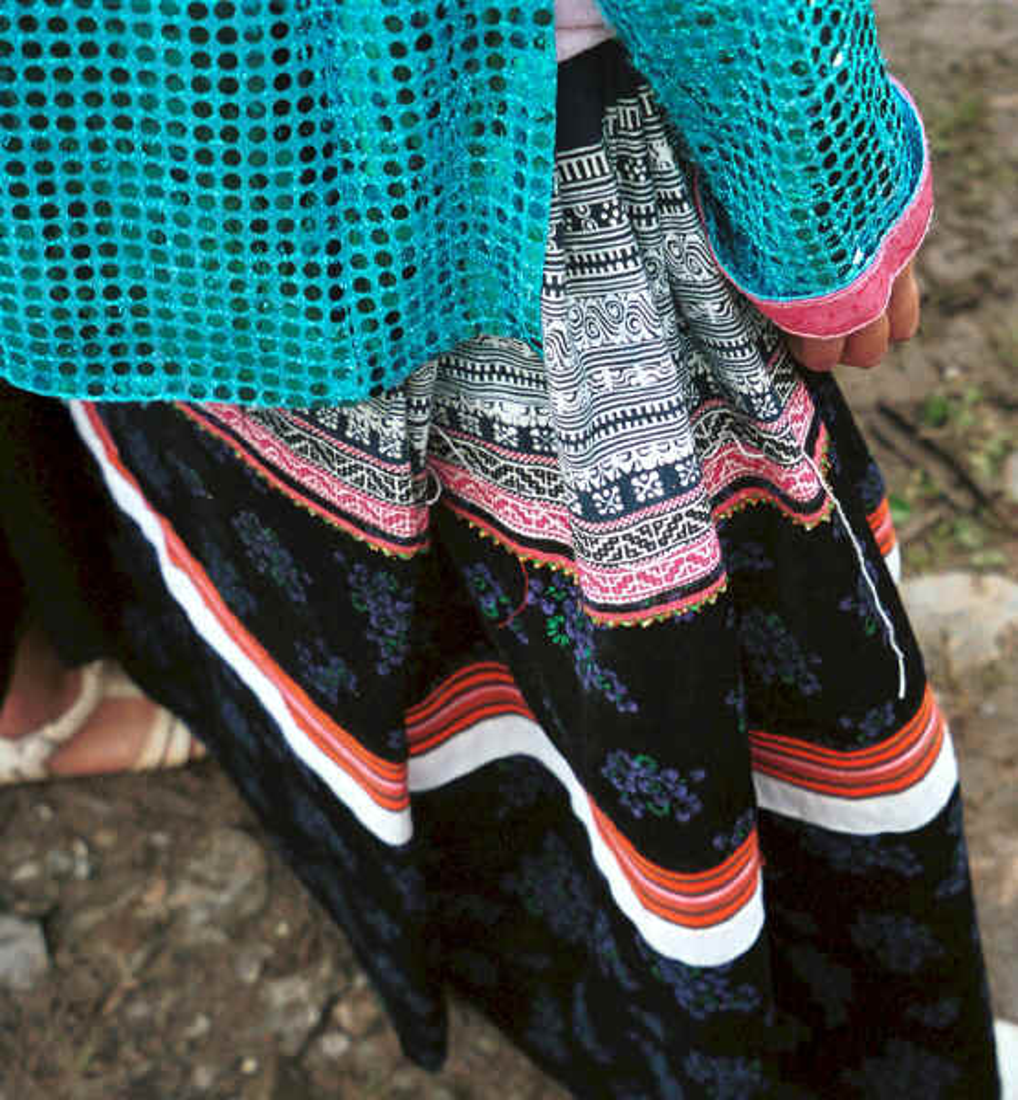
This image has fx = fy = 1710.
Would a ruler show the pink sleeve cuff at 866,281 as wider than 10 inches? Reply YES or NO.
NO

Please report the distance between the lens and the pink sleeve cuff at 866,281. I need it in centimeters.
about 99.8 centimeters

